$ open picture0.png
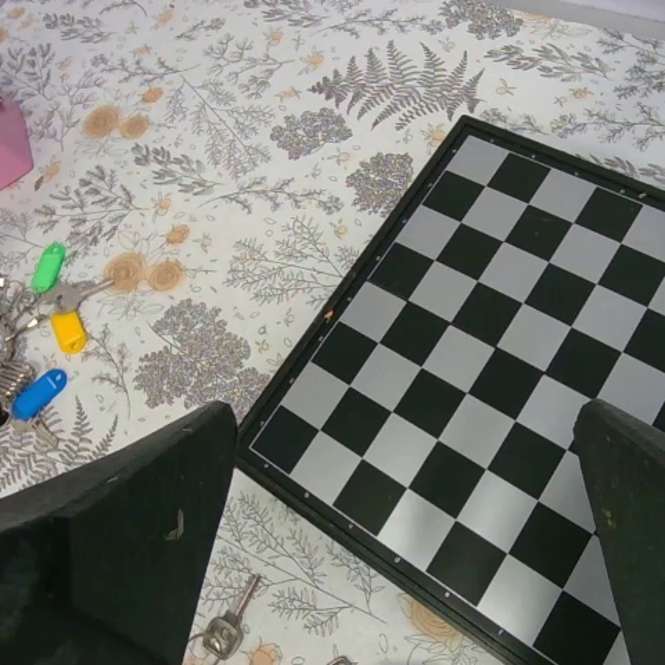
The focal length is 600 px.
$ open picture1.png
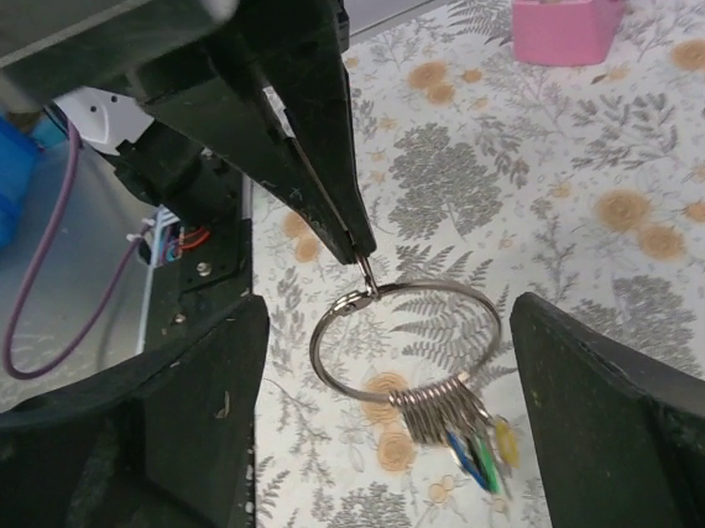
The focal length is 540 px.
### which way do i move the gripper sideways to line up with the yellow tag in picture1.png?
right

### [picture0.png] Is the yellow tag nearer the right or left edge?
left

